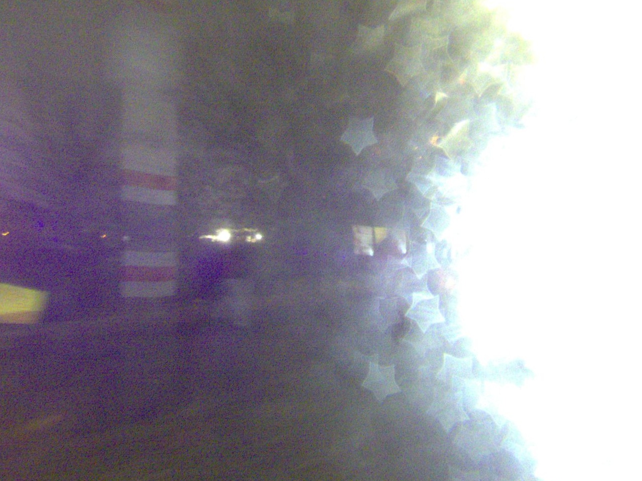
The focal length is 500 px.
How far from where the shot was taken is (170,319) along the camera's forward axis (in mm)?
7999

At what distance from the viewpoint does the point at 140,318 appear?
7.80 meters

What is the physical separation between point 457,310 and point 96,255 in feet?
24.8

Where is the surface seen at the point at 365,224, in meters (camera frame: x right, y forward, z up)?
(1.31, 15.10, 0.47)

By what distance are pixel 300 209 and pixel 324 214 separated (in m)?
0.79

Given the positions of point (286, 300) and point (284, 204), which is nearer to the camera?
point (286, 300)

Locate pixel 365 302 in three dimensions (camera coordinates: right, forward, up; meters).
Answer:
(1.02, 11.60, -1.36)

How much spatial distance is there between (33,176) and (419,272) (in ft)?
44.2

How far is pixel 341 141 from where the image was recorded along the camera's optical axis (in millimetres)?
12752

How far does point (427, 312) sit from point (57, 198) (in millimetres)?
7837

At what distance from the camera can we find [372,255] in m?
15.9

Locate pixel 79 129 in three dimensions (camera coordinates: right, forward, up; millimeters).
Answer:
(-4760, 9337, 2114)

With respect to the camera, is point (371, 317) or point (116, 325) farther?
point (371, 317)

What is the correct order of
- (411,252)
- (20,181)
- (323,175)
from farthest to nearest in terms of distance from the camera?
(411,252)
(323,175)
(20,181)

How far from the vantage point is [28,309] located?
8.32 m

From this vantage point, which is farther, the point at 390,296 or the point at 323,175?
the point at 323,175

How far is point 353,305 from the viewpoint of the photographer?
1093 cm

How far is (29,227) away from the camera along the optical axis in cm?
838

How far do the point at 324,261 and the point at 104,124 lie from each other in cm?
654

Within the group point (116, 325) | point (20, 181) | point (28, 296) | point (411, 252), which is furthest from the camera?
point (411, 252)

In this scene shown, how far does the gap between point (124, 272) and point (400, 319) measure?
17.9ft

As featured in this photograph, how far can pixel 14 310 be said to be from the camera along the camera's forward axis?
813 cm

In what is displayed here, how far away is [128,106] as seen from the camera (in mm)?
3177
